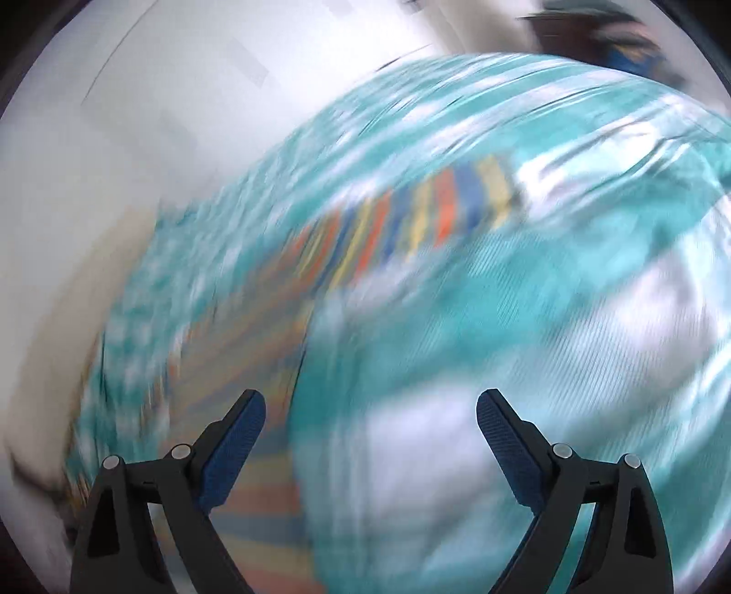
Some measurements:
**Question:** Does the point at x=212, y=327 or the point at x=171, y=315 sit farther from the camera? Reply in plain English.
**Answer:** For the point at x=212, y=327 versus the point at x=171, y=315, the deeper object is the point at x=171, y=315.

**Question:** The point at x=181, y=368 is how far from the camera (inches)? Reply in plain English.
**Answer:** From where the picture was taken, the point at x=181, y=368 is about 18.7 inches away.

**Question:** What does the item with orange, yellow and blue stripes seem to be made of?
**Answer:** Soft fabric

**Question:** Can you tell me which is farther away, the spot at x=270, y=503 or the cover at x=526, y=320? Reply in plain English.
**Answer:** For the spot at x=270, y=503 versus the cover at x=526, y=320, the deeper object is the spot at x=270, y=503.

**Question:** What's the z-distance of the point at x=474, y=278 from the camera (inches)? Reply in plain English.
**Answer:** In camera coordinates, the point at x=474, y=278 has a depth of 8.0 inches.

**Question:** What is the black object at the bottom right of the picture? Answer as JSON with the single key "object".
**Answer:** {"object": "gripper finger"}

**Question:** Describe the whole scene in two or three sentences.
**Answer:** A blurry, tilted view shows what looks like a bed with teal and white bedding, with a pale wall to the upper left. A piece of cloth with orange, yellow and blue stripes lies on the bedding. Two black gripper fingers reach in from the bottom of the picture.

